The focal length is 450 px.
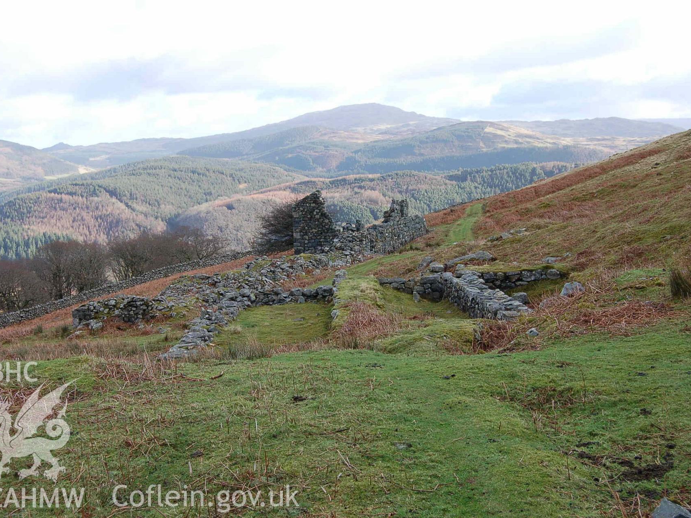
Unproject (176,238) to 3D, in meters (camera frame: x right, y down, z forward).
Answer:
(-25.65, -3.08, 69.66)

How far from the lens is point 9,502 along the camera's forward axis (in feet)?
11.8

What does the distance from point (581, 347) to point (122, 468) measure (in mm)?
6052

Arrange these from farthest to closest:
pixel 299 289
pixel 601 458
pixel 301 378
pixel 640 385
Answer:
pixel 299 289
pixel 301 378
pixel 640 385
pixel 601 458

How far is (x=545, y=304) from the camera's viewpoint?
971 cm

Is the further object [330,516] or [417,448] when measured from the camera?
[417,448]

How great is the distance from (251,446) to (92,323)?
612 inches

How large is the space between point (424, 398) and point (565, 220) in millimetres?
24341

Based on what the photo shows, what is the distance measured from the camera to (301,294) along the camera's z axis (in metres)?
16.7

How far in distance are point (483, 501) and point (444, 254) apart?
19.8 metres

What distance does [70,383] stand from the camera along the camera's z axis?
576 centimetres

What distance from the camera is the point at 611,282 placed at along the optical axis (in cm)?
926

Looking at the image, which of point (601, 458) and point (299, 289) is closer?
point (601, 458)

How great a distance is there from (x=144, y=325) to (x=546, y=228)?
18917mm

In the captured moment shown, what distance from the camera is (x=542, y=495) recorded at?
137 inches

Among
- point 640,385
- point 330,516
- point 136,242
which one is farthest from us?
point 136,242

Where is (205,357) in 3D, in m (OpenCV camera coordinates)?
(-2.41, 1.69, 7.83)

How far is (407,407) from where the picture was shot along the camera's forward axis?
5096 mm

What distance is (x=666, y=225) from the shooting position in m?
14.3

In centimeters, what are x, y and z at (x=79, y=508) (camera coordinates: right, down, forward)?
(-202, 190, 348)

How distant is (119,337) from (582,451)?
1372cm

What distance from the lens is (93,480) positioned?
150 inches

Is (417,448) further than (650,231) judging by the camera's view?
No
